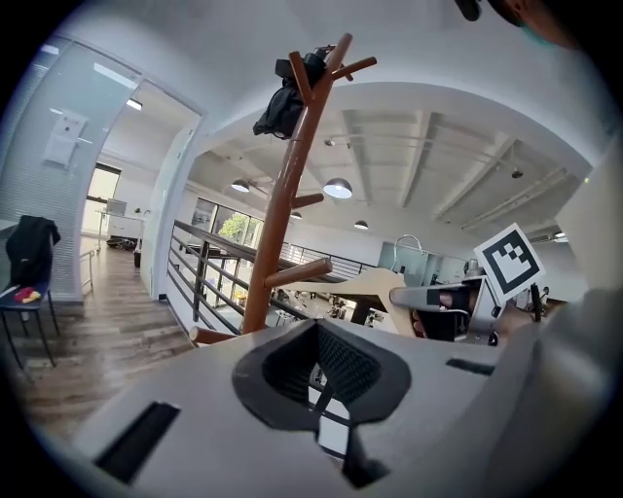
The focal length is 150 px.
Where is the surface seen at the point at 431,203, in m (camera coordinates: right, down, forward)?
(4.119, -1.530, 4.165)

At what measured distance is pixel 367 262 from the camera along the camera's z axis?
219.91 inches

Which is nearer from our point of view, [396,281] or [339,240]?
[396,281]

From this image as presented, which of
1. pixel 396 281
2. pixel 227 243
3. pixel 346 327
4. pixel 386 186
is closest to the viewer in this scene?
pixel 346 327

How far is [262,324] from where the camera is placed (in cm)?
19.7

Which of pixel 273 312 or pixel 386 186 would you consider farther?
pixel 273 312

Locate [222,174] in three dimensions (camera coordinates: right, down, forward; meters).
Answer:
(-2.950, -2.400, 4.070)

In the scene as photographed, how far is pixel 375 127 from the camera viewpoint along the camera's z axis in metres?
2.37

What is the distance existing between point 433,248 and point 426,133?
413.1 cm

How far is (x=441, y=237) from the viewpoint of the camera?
4467mm

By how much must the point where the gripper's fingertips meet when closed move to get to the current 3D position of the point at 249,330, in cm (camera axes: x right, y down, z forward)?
(-10.1, 6.9, 8.1)

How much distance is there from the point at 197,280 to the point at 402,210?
20.679 feet

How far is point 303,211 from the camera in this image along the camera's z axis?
636.8cm

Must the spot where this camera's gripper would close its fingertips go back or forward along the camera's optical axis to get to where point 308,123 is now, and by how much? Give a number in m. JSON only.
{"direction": "forward", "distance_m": 0.078}

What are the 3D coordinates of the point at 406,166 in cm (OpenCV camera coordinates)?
(237.0, -205.7, 307.5)

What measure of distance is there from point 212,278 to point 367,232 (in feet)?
20.82

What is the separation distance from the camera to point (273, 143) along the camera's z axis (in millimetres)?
3060

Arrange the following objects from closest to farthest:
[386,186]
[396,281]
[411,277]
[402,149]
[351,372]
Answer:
[351,372]
[396,281]
[402,149]
[386,186]
[411,277]

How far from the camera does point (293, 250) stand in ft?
22.00

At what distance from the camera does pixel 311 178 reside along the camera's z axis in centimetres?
469.3

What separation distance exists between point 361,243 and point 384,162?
318.0 cm

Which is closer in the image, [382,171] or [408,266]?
[382,171]

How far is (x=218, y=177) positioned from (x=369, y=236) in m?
5.80

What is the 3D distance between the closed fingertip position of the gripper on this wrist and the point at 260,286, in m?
0.11

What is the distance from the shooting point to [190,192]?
3532mm

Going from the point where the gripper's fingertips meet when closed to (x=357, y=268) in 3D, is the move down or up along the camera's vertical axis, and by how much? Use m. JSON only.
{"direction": "down", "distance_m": 0.801}
